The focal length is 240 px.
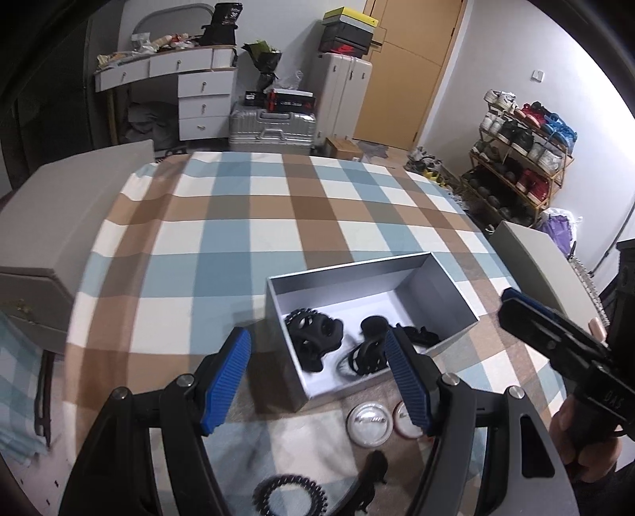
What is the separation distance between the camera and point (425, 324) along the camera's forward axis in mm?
259

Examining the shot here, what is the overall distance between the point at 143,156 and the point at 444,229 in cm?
60.4

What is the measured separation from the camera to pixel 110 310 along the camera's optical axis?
187 millimetres

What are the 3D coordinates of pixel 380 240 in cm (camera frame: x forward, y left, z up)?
(34.8, -9.1, 4.5)

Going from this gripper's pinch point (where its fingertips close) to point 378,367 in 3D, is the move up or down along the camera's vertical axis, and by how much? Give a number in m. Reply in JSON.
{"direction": "down", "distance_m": 0.048}

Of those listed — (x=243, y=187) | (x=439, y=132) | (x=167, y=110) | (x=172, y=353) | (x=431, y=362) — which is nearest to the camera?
(x=431, y=362)

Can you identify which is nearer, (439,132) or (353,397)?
(353,397)

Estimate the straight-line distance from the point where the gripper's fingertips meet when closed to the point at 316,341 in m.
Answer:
0.056

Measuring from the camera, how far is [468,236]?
427 millimetres

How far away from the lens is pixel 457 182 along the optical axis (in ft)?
5.176

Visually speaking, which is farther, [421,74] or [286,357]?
[421,74]

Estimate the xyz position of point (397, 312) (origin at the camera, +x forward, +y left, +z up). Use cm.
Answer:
(26.6, -9.0, -4.7)

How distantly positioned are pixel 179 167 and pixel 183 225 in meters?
0.172

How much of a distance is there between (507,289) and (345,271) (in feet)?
0.468

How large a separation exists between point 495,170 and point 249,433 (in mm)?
1721

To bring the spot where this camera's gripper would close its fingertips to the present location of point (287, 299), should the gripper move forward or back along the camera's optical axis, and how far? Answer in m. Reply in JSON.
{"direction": "forward", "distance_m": 0.085}

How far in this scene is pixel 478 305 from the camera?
30.4 centimetres

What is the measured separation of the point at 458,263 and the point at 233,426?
0.386m

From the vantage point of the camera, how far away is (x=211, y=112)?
3.813 ft

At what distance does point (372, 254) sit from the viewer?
1.062 feet

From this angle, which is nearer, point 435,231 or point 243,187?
point 243,187

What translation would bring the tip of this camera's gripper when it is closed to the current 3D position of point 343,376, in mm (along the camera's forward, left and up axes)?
(75, -23, -60)

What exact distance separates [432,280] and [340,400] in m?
0.161

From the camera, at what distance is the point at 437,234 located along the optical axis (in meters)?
0.399

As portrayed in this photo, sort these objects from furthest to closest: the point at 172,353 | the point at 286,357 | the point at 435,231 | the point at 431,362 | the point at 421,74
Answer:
the point at 421,74, the point at 435,231, the point at 172,353, the point at 286,357, the point at 431,362

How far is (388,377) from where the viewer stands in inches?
7.63

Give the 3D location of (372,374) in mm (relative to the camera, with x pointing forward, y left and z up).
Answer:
(147, -36, -68)
